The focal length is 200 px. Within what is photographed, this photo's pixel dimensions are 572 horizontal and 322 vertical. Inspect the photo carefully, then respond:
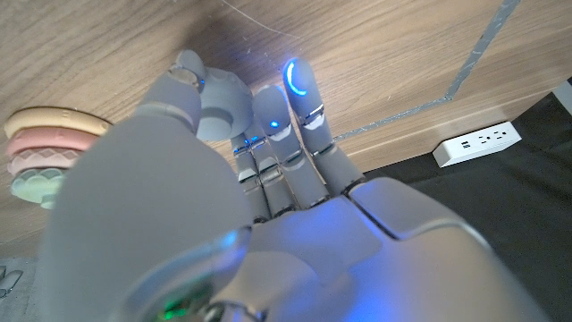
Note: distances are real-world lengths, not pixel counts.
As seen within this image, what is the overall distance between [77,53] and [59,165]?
9.8cm

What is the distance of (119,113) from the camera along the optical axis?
215 millimetres

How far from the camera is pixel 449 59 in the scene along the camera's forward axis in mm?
244

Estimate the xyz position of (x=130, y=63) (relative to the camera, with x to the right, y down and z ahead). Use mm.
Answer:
(-130, -80, 172)

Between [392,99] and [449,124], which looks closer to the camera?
[392,99]

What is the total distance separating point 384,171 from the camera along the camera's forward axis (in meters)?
0.569

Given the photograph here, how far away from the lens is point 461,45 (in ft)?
0.744

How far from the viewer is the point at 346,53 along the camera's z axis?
20.6cm

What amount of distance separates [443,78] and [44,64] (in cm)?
42.7

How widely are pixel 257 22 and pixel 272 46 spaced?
24 mm

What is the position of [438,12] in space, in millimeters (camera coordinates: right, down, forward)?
(147, -132, 187)

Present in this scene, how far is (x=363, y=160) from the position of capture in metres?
0.493

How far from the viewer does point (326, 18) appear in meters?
0.171

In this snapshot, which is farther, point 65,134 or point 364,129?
point 364,129

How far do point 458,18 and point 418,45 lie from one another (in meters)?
0.034

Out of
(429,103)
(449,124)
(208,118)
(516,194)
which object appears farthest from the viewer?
(516,194)

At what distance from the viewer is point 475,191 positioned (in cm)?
48.6
